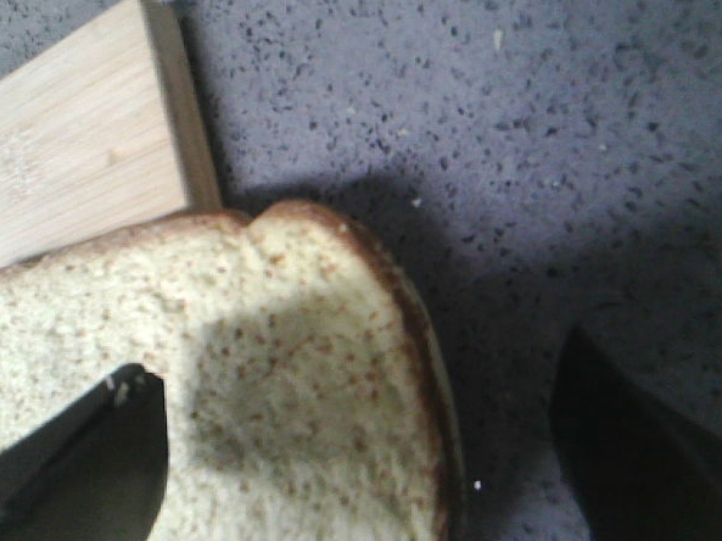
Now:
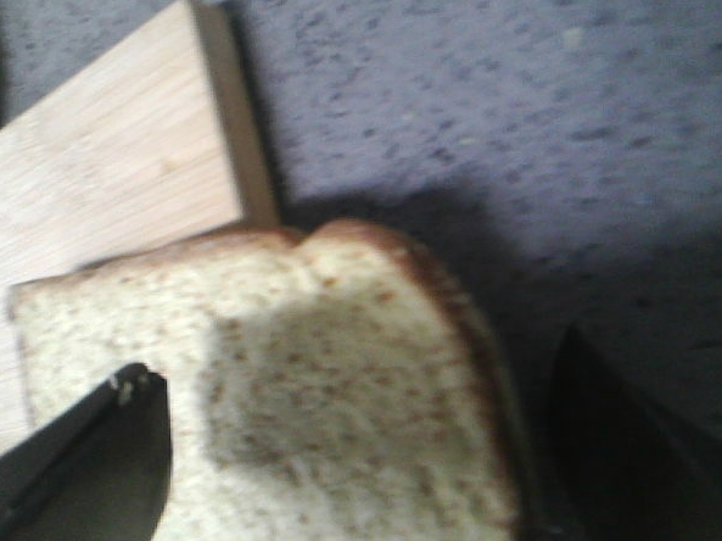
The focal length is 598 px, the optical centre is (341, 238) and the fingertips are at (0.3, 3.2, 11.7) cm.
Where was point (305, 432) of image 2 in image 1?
[248, 403]
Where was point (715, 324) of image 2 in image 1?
[614, 287]
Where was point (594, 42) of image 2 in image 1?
[515, 43]
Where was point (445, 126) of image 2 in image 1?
[384, 118]
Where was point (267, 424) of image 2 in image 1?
[212, 399]
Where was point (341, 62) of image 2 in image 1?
[288, 59]
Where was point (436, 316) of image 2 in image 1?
[374, 285]
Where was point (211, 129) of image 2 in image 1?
[158, 121]
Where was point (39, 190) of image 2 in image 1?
out of view
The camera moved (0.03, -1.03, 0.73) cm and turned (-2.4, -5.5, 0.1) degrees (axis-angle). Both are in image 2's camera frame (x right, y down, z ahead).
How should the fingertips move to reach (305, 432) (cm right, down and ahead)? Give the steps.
In image 1: (248, 403)
Lens distortion: small
Corrected for the turn = (248, 403) rotated by (2.4, 5.5, -0.1) degrees = (307, 375)
Disparity in y = 375 − 432 = -57 px
Pixels from centre = 375 − 238 = 137 px
Depth = (focal length × move down − pixels from centre × move ahead) / disparity = (598 × (-1.03) − 137 × 0.73) / (-57) = (-615.94 − 100.01) / (-57) = -715.95 / (-57) = 12.6 cm
Right of the camera = (x − centre x) × depth / focal length = (305 − 341) × 12.6 / 598 = -0.8 cm
Down from the camera = (y − centre y) × depth / focal length = (432 − 238) × 12.6 / 598 = 4.1 cm
Offset = (right, down, depth) − fingertips = (-0.8, 4.1, 12.6) − (0.3, 3.2, 11.7) = (-1.1, 0.9, 0.9) cm
Between the fingers? maybe
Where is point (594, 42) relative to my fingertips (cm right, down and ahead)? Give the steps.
In image 1: (515, 43)
Lens distortion: small
Corrected for the turn = (515, 43) rotated by (2.4, 5.5, -0.1) degrees = (582, 7)
Disparity in y = 7 − 42 = -35 px
Pixels from centre = 7 − 238 = -231 px
Depth = (focal length × move down − pixels from centre × move ahead) / disparity = (598 × (-1.03) − (-231) × 0.73) / (-35) = (-615.94 − (-168.63)) / (-35) = -447.31 / (-35) = 12.8 cm
Right of the camera = (x − centre x) × depth / focal length = (594 − 341) × 12.8 / 598 = 5.4 cm
Down from the camera = (y − centre y) × depth / focal length = (42 − 238) × 12.8 / 598 = -4.2 cm
Offset = (right, down, depth) − fingertips = (5.4, -4.2, 12.8) − (0.3, 3.2, 11.7) = (5.1, -7.4, 1.1) cm
Between the fingers? no
